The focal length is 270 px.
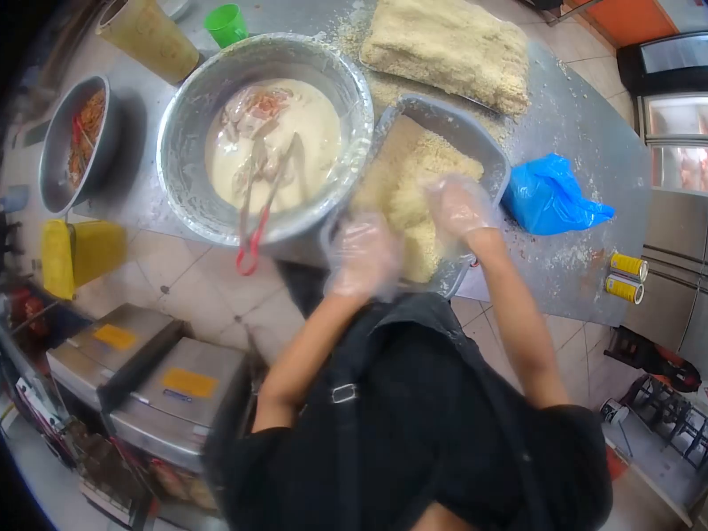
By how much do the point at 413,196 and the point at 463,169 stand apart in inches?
5.69

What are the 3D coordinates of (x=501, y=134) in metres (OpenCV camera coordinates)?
(0.335, -0.316, 0.518)

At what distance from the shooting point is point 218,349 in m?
1.281

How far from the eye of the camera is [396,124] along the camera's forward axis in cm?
46.6

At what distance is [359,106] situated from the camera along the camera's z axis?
0.394 m

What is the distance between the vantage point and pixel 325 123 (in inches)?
18.94

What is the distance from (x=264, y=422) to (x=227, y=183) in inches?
17.51

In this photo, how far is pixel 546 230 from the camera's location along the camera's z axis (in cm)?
48.8

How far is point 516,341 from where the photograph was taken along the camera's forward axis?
32.0 centimetres

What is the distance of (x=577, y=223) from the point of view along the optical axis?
41.9cm

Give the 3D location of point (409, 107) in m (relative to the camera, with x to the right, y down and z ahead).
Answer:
(0.088, -0.282, 0.417)

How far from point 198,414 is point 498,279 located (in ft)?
3.605

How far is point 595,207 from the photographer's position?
0.416 m

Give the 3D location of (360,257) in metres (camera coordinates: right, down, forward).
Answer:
(0.008, -0.010, 0.371)

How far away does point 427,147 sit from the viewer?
1.657ft

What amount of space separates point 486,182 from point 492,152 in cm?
6.6

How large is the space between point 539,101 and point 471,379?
0.726 m

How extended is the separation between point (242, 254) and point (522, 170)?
0.582 m
